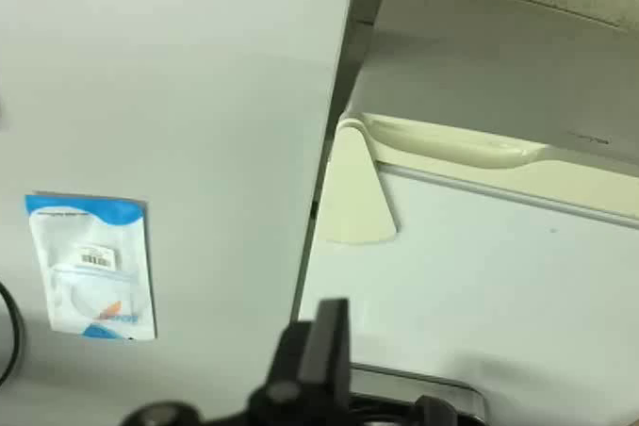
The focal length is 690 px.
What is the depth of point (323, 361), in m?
0.13
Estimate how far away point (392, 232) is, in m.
0.60
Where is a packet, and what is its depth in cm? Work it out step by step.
Pixel: (92, 267)
Edge pixels: (41, 271), (149, 261)
Apparent size = √((149 − 41)² + (271 − 261)²) = 108 px
Physical size ≈ 12.3 cm
Depth = focal length × physical size ÷ apparent size = 690 × 12.3 ÷ 108 = 78.6 cm
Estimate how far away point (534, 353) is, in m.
0.66
